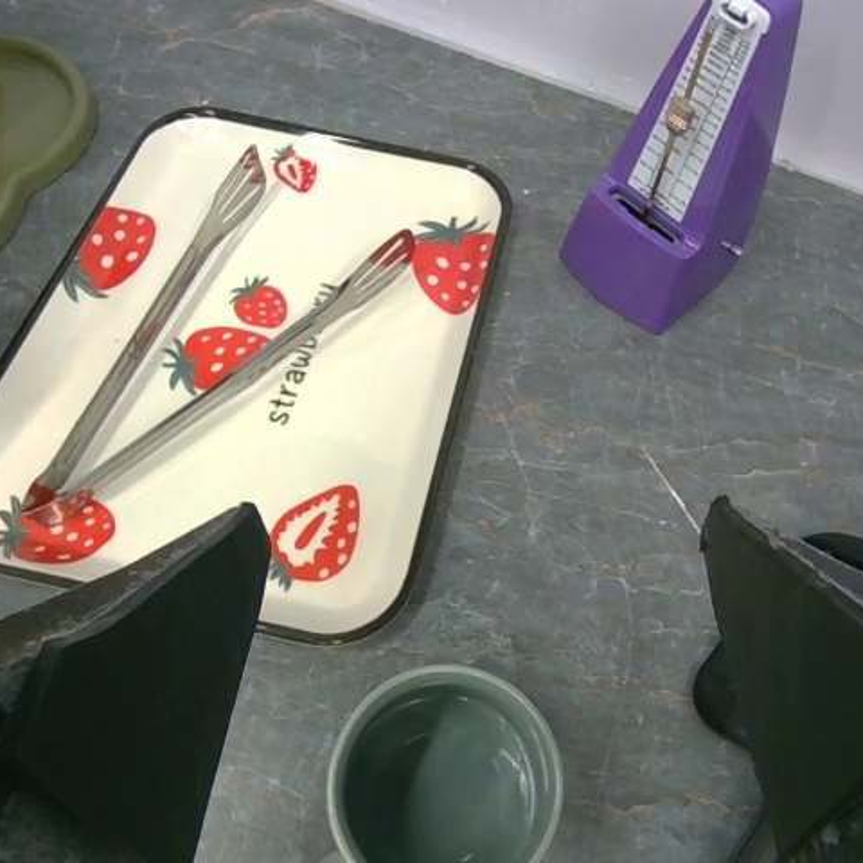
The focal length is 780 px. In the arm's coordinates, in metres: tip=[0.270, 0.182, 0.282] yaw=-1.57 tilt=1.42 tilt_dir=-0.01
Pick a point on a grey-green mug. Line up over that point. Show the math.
Grey-green mug: pixel (446, 782)
Spot straight below the gripper: (443, 743)
Gap right in the picture ≈ 0.002 m
Gap up in the picture ≈ -0.018 m
Picture right, in the arm's axes = (cos(yaw), sin(yaw)) = (cos(-1.57), sin(-1.57)) = (0.001, -1.000)
Picture up, in the arm's axes = (-sin(yaw), cos(yaw)) = (1.000, 0.001)
Move = gap right × picture right + gap up × picture up = 0.002 × (0.001, -1.000) + (-0.018) × (1.000, 0.001) = (-0.018, -0.002) m
New position = tip + move = (0.270, 0.182) + (-0.018, -0.002) = (0.252, 0.180) m
Length of the move = √((-0.018)² + (-0.002)²) = 0.018 m
Lined up to begin with (within 0.02 m)? 0.018 < 0.02, so yes
